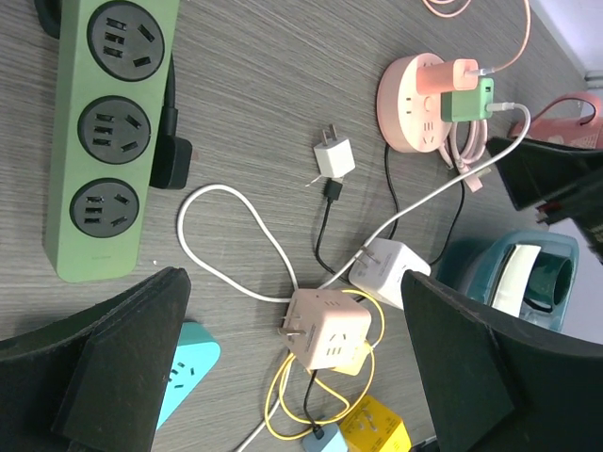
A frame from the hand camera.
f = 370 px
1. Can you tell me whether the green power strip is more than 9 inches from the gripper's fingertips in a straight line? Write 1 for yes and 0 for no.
0
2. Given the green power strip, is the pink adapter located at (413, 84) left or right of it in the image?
Right.
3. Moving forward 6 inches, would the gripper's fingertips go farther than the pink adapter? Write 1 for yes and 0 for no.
0
